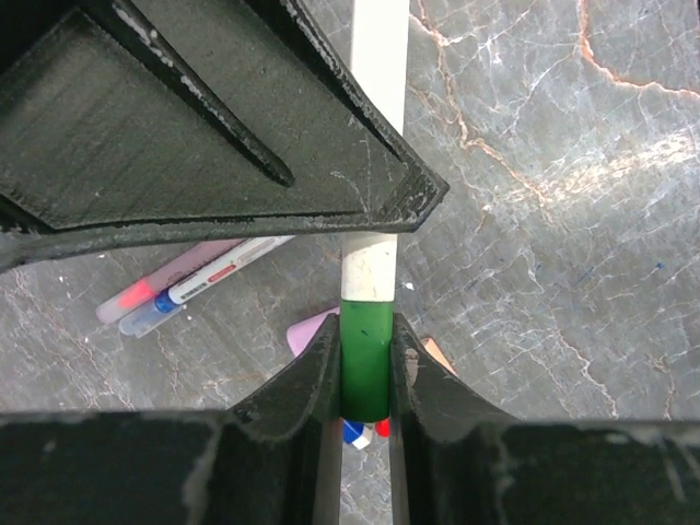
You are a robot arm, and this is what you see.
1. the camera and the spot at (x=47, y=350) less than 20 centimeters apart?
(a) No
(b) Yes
(a)
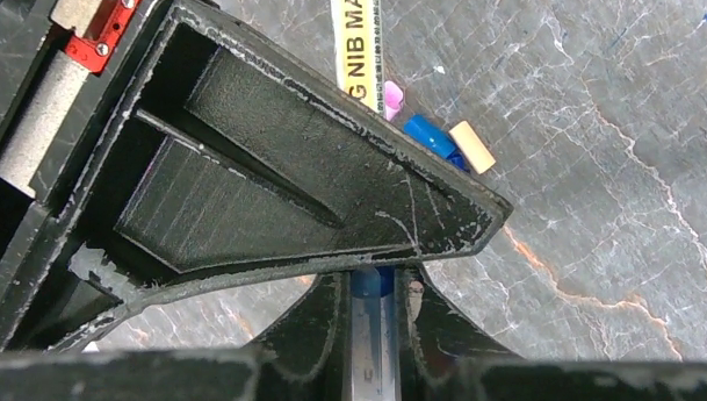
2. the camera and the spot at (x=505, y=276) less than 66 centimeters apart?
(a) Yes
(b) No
(a)
